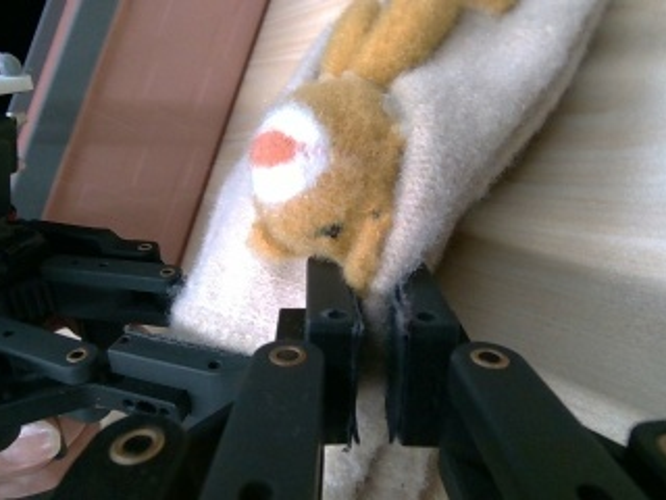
Which one is more distant from the lens: the spot at pixel [650, 436] or the spot at pixel [38, 165]?
spot at pixel [38, 165]
What depth does the camera see the spot at pixel [388, 103] at in centimeters?
9.2
How far does the spot at pixel [105, 382] lie from the point of view of this shot in centimeters?
11.2
